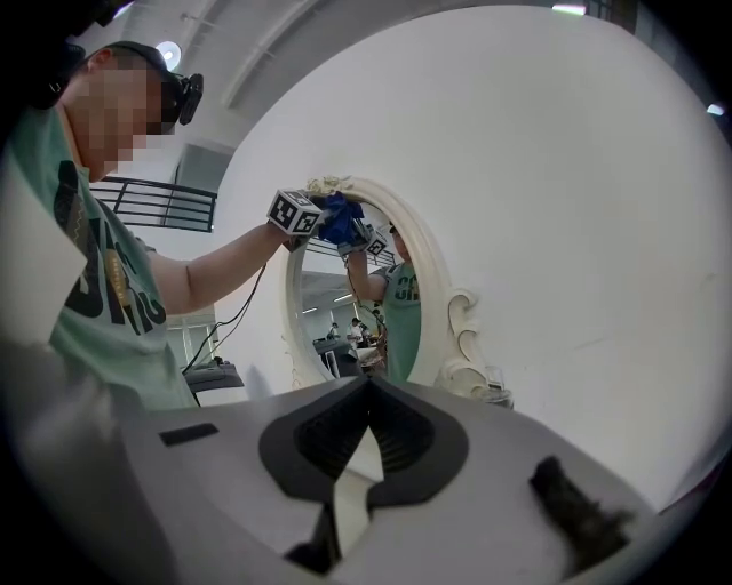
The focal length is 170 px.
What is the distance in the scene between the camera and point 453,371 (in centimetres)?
25.9

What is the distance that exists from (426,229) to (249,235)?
36.2cm

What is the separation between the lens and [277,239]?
34.8 cm

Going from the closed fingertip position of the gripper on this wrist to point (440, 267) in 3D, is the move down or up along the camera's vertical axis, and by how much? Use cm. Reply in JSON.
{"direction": "up", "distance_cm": 9.4}

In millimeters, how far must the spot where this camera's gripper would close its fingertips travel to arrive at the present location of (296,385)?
559

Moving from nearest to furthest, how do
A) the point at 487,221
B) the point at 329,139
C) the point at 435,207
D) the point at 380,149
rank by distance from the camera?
the point at 487,221, the point at 435,207, the point at 380,149, the point at 329,139

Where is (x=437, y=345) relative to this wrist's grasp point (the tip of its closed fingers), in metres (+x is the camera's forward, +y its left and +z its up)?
(0.166, -0.122, -0.036)

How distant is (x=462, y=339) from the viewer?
0.837 ft

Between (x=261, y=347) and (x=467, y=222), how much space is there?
3.034 ft

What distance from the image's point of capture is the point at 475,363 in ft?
0.81

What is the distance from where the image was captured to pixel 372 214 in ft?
1.27

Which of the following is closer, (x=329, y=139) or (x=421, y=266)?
(x=421, y=266)

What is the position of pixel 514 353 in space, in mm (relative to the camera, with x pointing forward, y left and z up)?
(231, -242, -102)

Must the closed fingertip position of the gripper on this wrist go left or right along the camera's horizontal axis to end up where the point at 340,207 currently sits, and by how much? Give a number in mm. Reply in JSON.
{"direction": "left", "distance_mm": 64}

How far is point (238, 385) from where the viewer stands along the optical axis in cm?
64.2

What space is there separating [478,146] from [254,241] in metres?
0.49

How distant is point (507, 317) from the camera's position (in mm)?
238

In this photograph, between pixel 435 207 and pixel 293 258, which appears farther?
pixel 293 258

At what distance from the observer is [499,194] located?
0.756 feet

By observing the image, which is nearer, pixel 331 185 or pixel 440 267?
pixel 440 267

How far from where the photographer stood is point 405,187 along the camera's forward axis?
31.8 cm

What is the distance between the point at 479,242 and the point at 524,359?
0.21 meters

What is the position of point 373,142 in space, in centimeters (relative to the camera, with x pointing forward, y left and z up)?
(35.6, -1.1, 37.9)

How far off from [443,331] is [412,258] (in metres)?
0.14

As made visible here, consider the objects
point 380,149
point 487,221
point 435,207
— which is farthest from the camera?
point 380,149

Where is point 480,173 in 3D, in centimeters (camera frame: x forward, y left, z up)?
(24.1, -20.0, 21.3)

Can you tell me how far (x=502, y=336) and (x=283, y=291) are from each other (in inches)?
23.25
